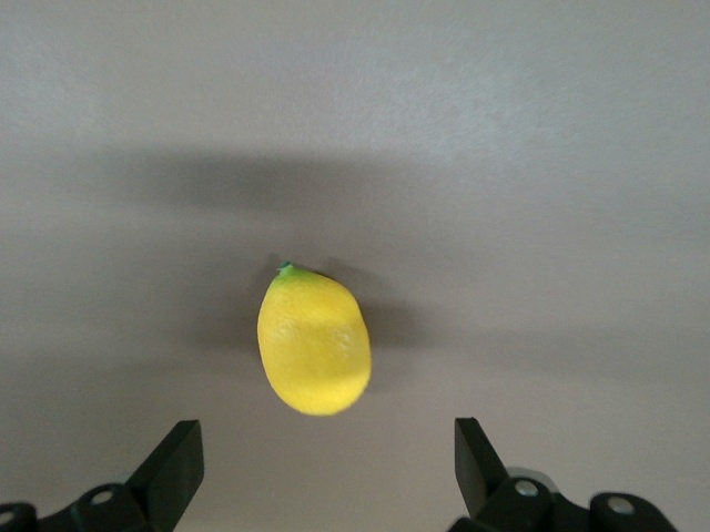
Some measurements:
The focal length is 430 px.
What is the vertical displacement of the lemon from the gripper axis in the gripper's frame? Use centimetres.
1.5 cm up

Would lining up on the lemon mean heading right?
A) Yes
B) No
B) No

I want to know how far the lemon is from the camera.
A) 11.7 cm
B) 6.2 cm
C) 22.2 cm
D) 3.2 cm
C) 22.2 cm

